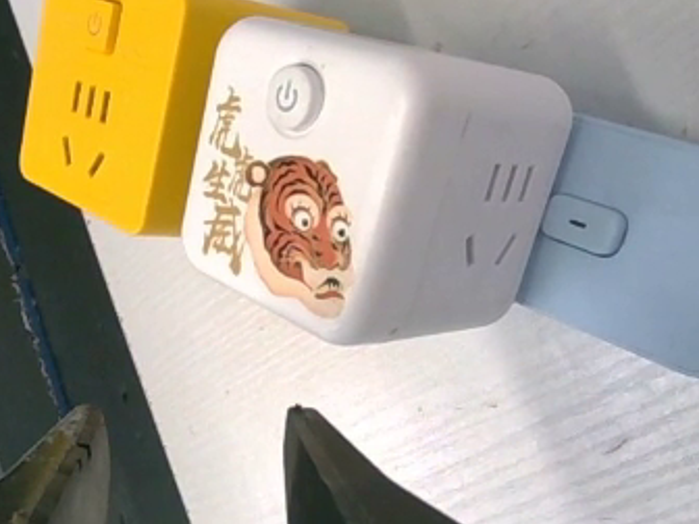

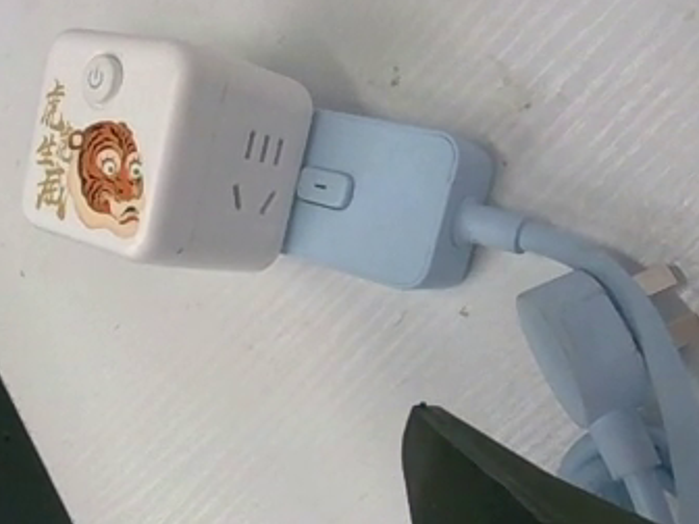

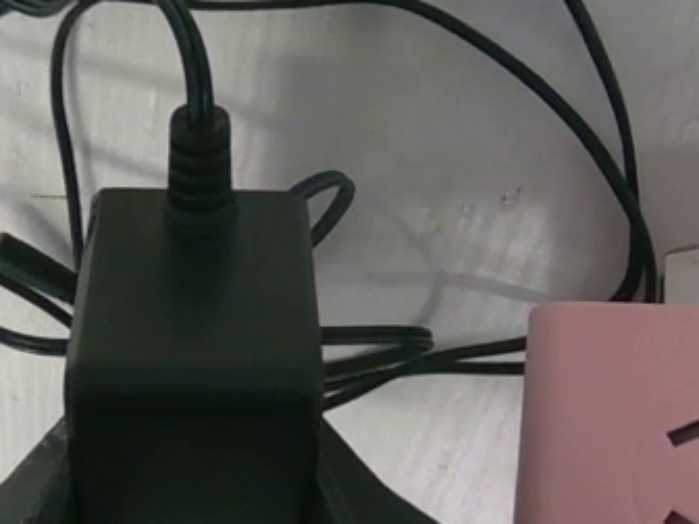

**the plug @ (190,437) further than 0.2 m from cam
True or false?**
False

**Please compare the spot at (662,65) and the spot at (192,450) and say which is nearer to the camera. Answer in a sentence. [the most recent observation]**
Of the spot at (662,65) and the spot at (192,450), the lower depth value goes to the spot at (192,450).

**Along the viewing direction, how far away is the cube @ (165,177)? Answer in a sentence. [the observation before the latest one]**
The cube @ (165,177) sits 0.217 m from the camera.

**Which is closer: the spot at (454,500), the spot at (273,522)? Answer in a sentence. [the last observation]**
Between the spot at (454,500) and the spot at (273,522), the one more in the foreground is the spot at (273,522).

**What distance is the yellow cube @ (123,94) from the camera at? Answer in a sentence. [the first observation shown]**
The depth of the yellow cube @ (123,94) is 0.208 m.

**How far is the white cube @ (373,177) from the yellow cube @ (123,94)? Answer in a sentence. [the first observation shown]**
Measured in 3D, the distance from the white cube @ (373,177) to the yellow cube @ (123,94) is 0.076 m.

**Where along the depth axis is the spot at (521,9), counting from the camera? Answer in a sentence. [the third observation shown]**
Relative to the camera, the spot at (521,9) sits at a depth of 0.159 m.

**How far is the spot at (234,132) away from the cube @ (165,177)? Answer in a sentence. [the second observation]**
Measured in 3D, the distance from the spot at (234,132) to the cube @ (165,177) is 0.024 m.

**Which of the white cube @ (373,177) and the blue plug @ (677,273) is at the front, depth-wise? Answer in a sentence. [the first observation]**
Weighing the white cube @ (373,177) against the blue plug @ (677,273) for camera distance, the nearer is the white cube.

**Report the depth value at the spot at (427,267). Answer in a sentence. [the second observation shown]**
The camera is separated from the spot at (427,267) by 0.241 m.

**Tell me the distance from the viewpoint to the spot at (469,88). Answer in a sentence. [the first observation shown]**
The photo places the spot at (469,88) at a depth of 0.168 m.

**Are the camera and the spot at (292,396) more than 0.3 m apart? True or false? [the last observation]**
False

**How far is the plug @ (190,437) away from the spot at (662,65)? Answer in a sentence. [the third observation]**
The direct distance between the plug @ (190,437) and the spot at (662,65) works out to 0.102 m.

